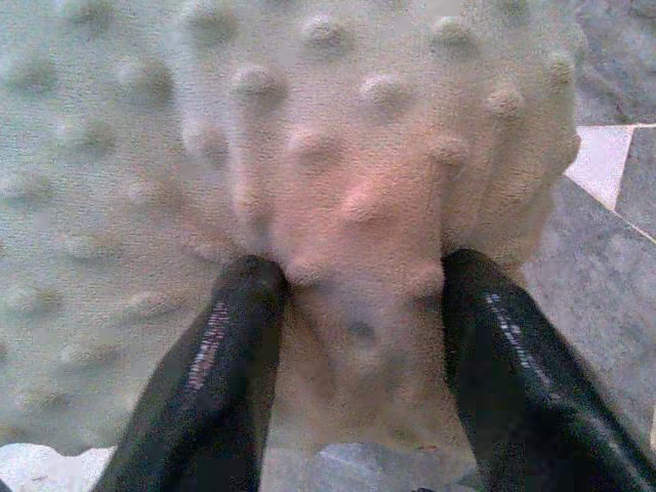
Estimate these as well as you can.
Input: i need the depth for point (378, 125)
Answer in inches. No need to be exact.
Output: approximately 3 inches
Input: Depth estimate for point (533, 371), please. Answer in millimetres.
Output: approximately 61 millimetres
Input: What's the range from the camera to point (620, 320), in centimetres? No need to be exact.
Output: approximately 44 centimetres
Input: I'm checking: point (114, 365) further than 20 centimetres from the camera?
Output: no
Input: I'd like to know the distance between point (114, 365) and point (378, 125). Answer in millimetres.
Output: approximately 83 millimetres
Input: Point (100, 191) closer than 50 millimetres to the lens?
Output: no
